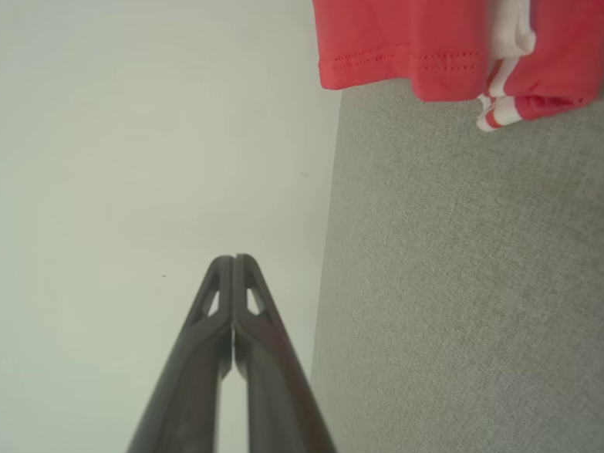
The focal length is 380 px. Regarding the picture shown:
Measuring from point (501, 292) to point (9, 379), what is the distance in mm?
768

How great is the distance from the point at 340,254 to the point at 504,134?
0.748 ft

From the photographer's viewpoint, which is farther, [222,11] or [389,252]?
[222,11]

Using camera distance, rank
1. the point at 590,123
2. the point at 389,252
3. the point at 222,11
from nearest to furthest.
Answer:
1. the point at 590,123
2. the point at 389,252
3. the point at 222,11

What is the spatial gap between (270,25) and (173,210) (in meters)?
0.294

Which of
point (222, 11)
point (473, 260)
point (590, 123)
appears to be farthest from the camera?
point (222, 11)

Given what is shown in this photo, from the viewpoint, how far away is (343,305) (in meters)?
0.382

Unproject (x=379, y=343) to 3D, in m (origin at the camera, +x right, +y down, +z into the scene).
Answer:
(0.060, 0.091, 0.299)

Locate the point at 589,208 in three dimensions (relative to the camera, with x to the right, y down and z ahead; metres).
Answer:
(0.100, -0.006, 0.146)

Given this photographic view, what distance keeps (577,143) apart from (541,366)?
0.283 ft

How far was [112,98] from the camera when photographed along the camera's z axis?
20.19 inches

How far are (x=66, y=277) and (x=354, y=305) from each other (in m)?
0.462

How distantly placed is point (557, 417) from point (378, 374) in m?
0.156

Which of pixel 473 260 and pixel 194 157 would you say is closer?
pixel 473 260

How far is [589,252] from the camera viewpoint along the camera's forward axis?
0.145 m

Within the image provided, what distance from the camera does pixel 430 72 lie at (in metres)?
0.166

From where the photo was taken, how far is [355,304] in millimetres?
351

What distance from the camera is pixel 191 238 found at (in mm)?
605

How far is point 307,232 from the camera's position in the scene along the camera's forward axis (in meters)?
0.648

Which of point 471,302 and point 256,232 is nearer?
point 471,302

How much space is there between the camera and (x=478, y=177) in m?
0.199

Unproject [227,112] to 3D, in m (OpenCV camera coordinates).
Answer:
(-0.108, -0.165, 0.557)

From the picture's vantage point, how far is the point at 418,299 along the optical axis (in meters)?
0.246
